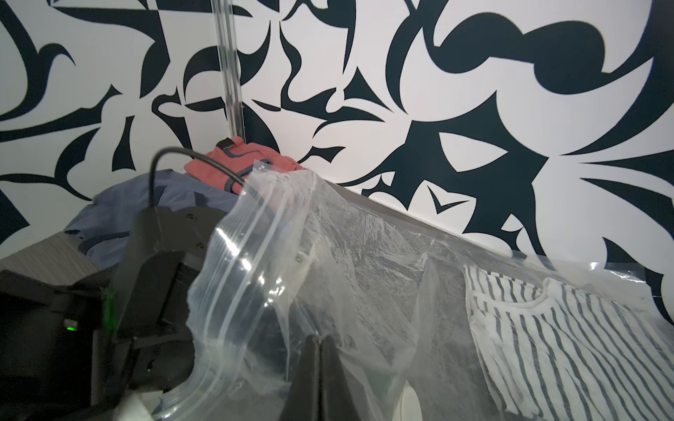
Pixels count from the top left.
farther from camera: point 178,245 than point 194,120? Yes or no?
no

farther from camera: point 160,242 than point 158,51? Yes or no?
no

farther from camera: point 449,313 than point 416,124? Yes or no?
no

